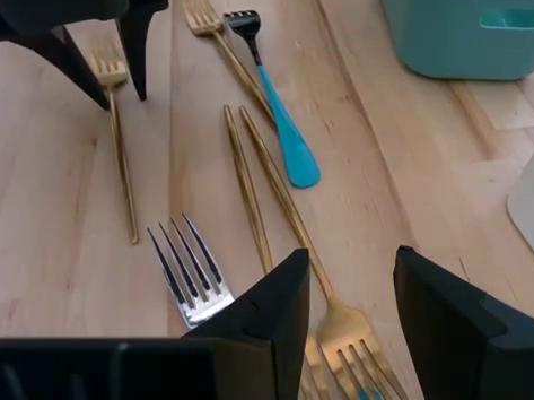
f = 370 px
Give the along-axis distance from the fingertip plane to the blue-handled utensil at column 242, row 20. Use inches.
Still 9.1 in.
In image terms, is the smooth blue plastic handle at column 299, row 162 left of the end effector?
Yes.
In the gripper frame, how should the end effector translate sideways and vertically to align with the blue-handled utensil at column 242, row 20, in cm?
The gripper should go 7.6 cm to the left and 8.7 cm up.
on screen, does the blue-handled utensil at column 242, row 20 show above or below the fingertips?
In the image, the blue-handled utensil at column 242, row 20 is above the fingertips.
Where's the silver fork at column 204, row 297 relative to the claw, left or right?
Left.
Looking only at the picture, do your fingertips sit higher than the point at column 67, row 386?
Yes.
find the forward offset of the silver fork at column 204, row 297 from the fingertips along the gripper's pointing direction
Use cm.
The silver fork at column 204, row 297 is 6.0 cm ahead.
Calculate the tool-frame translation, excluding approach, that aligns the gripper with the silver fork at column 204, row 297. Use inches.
Aligning the claw with the silver fork at column 204, row 297 in the gripper's frame takes 2.8 in to the left and 2.2 in down.
